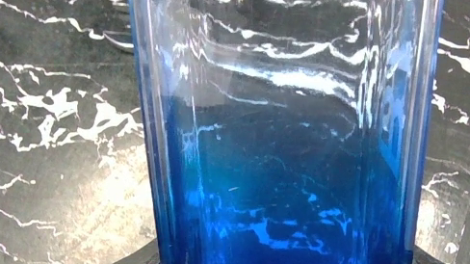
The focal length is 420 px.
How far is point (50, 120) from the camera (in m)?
0.27
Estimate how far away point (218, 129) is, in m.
0.09
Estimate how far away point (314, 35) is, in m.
0.09
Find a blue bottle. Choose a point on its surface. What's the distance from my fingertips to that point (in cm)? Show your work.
Where the fingertips would meet: at (286, 233), depth ≈ 14.9 cm
Blue bottle: at (284, 35), depth ≈ 8.6 cm
Forward = object depth - fingertip depth = 8.6 - 14.9 = -6.3 cm
Right of the fingertips ≈ 0.1 cm
Down from the fingertips ≈ -4.8 cm
Total distance = sqrt(forward^2 + right^2 + down^2) = sqrt((-6.3)^2 + 0.1^2 + (-4.8)^2) = 7.9 cm
